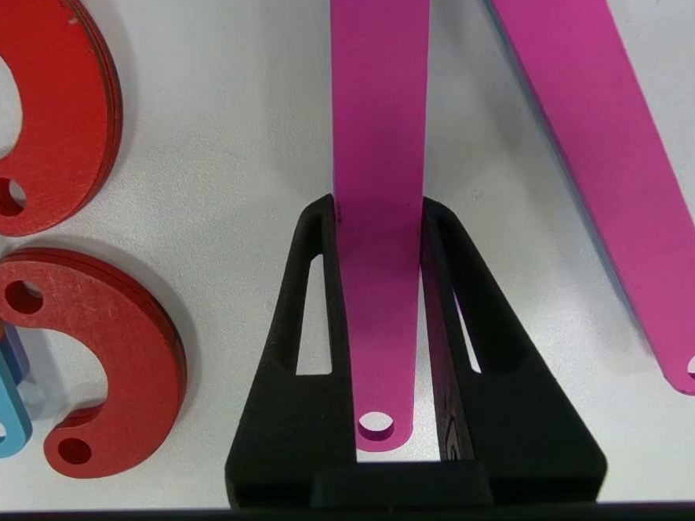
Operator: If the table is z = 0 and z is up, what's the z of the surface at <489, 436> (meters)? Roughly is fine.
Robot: Approximately 0.07m
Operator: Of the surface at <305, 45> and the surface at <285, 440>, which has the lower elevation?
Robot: The surface at <305, 45>
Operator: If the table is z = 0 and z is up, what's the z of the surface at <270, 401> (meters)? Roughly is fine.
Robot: Approximately 0.06m
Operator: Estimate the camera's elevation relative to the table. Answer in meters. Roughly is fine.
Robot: Approximately 0.13m
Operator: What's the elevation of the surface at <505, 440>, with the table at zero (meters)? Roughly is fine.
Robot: Approximately 0.07m
